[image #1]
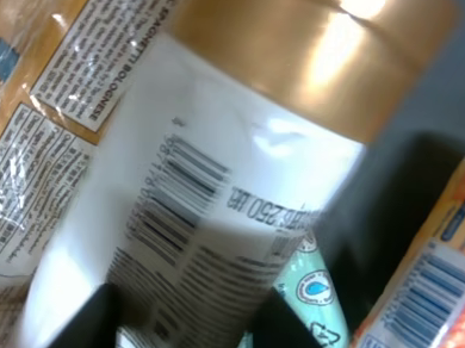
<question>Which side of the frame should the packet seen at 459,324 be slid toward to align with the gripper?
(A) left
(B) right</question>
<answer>(A) left</answer>
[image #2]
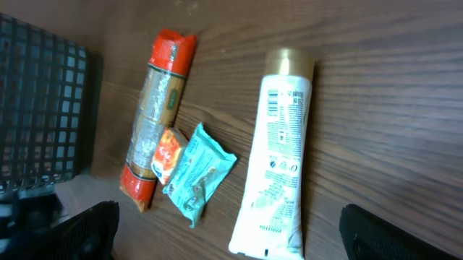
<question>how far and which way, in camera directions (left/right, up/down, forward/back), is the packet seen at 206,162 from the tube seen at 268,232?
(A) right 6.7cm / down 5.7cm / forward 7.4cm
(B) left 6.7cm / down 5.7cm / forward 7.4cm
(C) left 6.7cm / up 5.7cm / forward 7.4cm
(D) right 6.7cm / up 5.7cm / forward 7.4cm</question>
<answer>(C) left 6.7cm / up 5.7cm / forward 7.4cm</answer>
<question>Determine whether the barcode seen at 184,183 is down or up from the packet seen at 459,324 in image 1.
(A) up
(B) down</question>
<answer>(A) up</answer>
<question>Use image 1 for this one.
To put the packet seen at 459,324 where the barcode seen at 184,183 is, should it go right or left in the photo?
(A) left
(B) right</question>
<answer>(A) left</answer>
